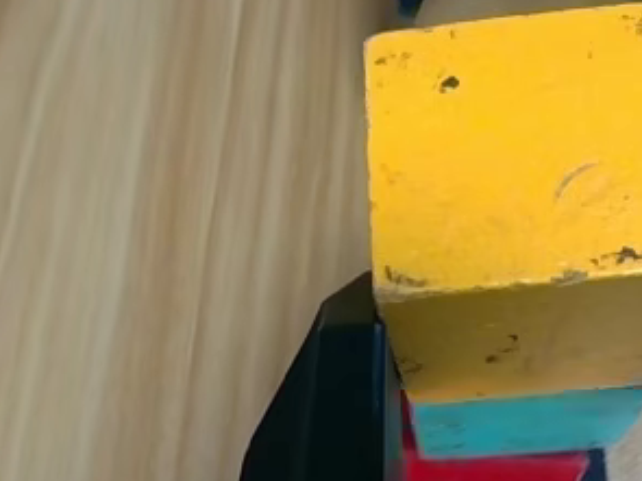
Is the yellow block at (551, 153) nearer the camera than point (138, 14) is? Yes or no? yes
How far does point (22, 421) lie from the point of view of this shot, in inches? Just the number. 8.9
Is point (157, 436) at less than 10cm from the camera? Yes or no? no
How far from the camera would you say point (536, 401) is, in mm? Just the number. 132
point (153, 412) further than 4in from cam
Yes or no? yes
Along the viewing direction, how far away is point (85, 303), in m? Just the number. 0.241
